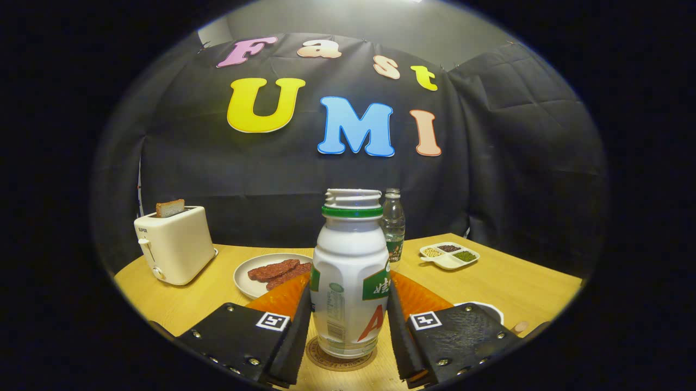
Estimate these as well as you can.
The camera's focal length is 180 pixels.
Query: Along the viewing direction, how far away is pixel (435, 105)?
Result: 72.2cm.
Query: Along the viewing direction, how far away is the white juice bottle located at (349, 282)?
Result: 9.1cm.
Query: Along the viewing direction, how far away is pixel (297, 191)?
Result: 57.3cm.
